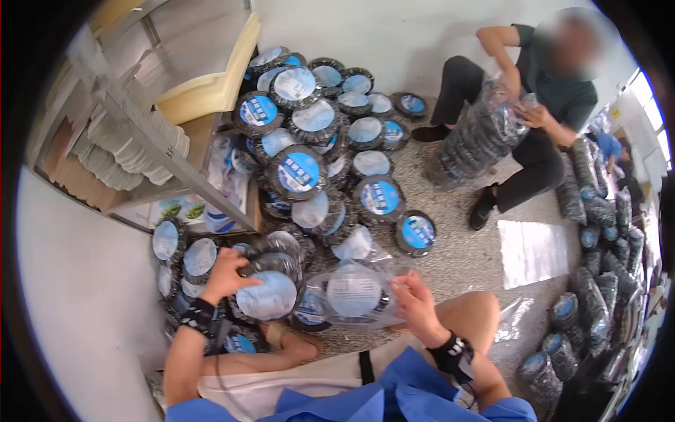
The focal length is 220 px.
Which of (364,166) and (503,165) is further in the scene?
(503,165)

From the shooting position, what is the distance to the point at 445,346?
0.310m

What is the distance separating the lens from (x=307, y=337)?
709 mm

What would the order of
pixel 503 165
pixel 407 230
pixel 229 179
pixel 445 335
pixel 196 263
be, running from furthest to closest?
pixel 503 165, pixel 407 230, pixel 229 179, pixel 196 263, pixel 445 335

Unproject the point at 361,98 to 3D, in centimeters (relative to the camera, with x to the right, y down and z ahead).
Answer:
(7.2, -63.2, 96.2)

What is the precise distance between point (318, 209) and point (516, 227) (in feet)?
3.617

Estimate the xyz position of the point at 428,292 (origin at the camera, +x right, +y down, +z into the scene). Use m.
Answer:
(0.146, 0.123, 0.355)

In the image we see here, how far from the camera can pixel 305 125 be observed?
0.705m

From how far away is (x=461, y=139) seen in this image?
693mm

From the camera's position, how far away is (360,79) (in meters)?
0.951

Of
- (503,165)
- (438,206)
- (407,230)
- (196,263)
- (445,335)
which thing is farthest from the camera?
(503,165)

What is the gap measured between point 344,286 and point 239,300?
0.284 meters

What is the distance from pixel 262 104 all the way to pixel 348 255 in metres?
0.640

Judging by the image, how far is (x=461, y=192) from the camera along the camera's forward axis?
3.290ft

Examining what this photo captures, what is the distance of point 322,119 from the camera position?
2.345 feet

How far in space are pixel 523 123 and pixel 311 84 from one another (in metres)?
0.756

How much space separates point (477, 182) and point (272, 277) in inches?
43.15

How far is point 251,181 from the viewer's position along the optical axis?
31.11 inches

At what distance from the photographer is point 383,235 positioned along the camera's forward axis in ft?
2.941

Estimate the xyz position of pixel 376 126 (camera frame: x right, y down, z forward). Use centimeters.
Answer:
(13.2, -43.8, 90.6)

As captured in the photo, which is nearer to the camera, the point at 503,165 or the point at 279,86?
the point at 279,86

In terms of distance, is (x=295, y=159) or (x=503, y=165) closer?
(x=295, y=159)

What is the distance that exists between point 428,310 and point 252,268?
14.67 inches
